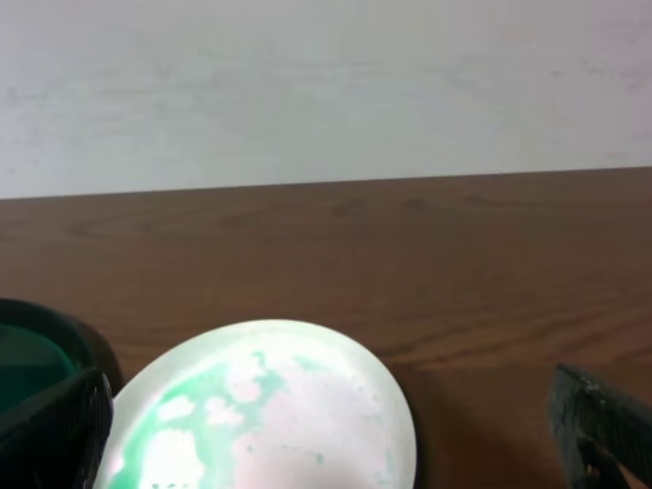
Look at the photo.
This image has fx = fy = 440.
Depth reading at the spot at pixel <546, 285>? Tell me briefly.
Close to 396 millimeters.
Depth-wise, the spot at pixel <591, 431> or the spot at pixel <524, 307>: which comes first? Tell me briefly.
The spot at pixel <591, 431>, I think.
Tell me which of the spot at pixel <347, 355> and the spot at pixel <27, 83> is more distant from the lens. Tell me briefly.
the spot at pixel <27, 83>
The spot at pixel <326, 397> and the spot at pixel <530, 67>: which is further from the camera? Tell me briefly.
That's the spot at pixel <530, 67>.
Determine the distance from the spot at pixel <546, 285> to the spot at pixel <524, 307>. Tell me briefly.
42 millimeters
What's the distance between the spot at pixel <591, 431> and the spot at pixel <27, 83>? Tell me briefly.
Somewhere around 684 millimeters.
